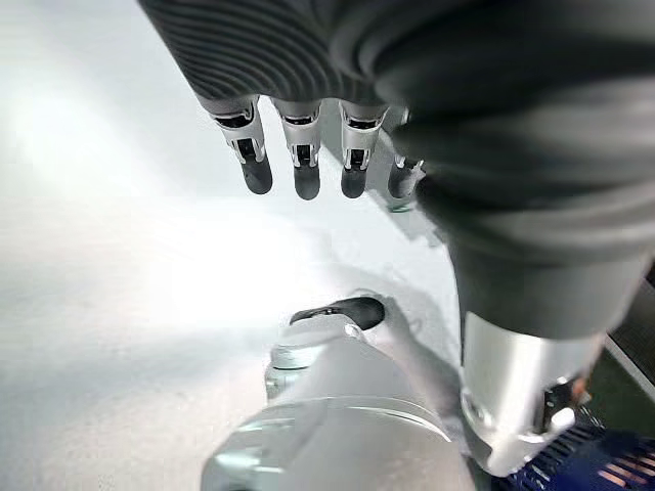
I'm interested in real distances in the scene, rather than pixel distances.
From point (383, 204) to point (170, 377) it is 57 centimeters.
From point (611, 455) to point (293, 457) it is 55 centimeters.
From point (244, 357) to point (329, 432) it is 55 centimeters.
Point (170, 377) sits 64 centimeters from the camera.
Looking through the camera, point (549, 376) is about 8 centimeters away.
